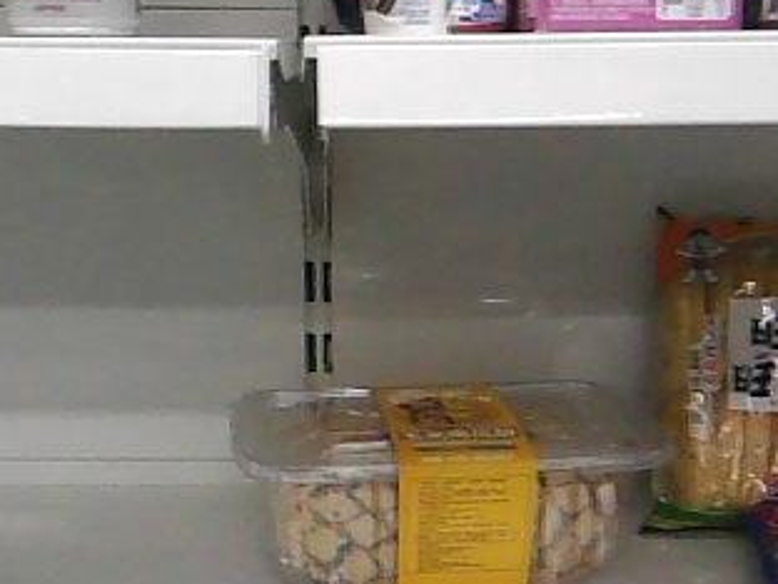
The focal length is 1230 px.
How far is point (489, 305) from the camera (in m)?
0.82
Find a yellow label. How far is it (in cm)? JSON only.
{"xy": [465, 455], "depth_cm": 63.4}
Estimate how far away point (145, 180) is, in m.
0.79
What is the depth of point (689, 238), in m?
0.77
